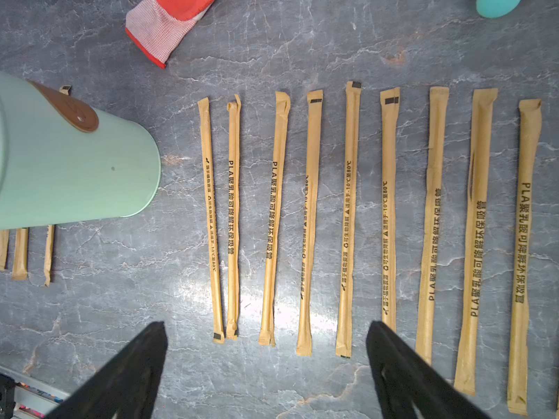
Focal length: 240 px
Would the mint-green cup remain out ahead of the end effector after it moves 50 millimeters forward? Answer yes or no.
Answer: yes
wrist view, fingers at the mint-green cup, up or down?
Answer: The gripper should go up.
Looking at this frame, should the TCP go left to align with the mint-green cup? Answer yes or no.
Answer: yes
